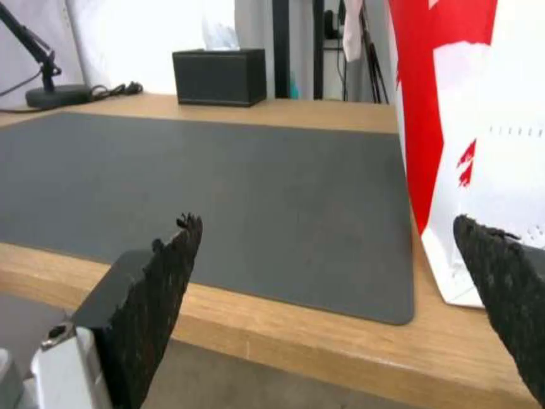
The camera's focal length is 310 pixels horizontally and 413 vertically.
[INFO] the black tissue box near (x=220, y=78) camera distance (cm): 75.1
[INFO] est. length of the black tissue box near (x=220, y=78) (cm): 22.8
